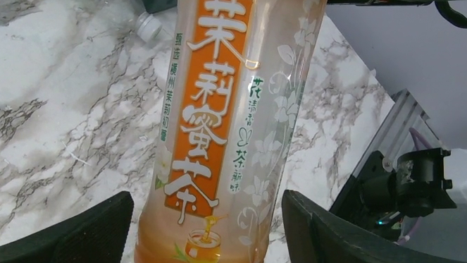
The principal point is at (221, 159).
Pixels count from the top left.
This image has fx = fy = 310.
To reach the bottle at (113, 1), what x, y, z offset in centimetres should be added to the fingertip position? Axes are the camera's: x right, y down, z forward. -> (-14.1, -23.6, 27.0)
